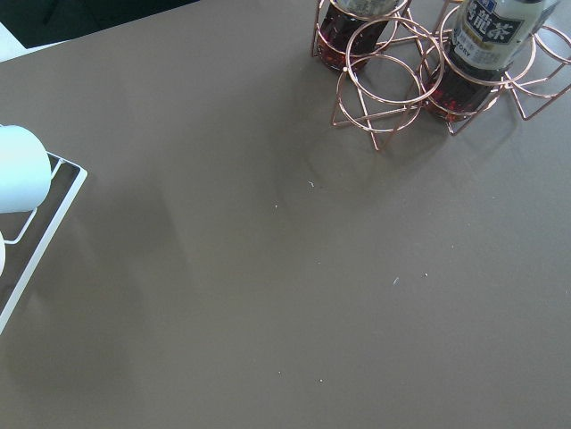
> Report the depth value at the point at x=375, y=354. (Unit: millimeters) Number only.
418
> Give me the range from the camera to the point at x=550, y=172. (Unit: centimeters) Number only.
47
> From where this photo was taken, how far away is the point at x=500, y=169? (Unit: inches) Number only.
18
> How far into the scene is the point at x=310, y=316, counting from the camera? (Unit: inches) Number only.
17
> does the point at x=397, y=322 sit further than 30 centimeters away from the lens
yes
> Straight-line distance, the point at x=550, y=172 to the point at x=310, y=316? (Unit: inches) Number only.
12
